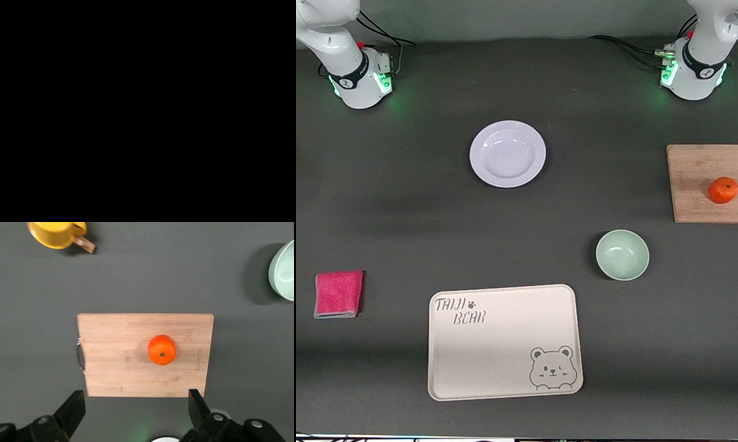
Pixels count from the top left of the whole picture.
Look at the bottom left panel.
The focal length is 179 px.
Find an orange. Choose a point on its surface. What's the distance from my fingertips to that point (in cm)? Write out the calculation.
Where the fingertips would meet: pixel (137, 401), depth ≈ 16.4 cm
Orange: pixel (162, 350), depth ≈ 39.7 cm
Ahead = object depth - fingertip depth = 39.7 - 16.4 = 23.3 cm
Right of the fingertips ≈ 4.0 cm
Down from the fingertips ≈ -2.6 cm
Straight-line distance = sqrt(ahead^2 + right^2 + down^2) = sqrt(23.3^2 + 4.0^2 + (-2.6)^2) = 23.8 cm
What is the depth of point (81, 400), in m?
0.144
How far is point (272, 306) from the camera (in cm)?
43.2
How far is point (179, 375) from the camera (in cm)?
48.1
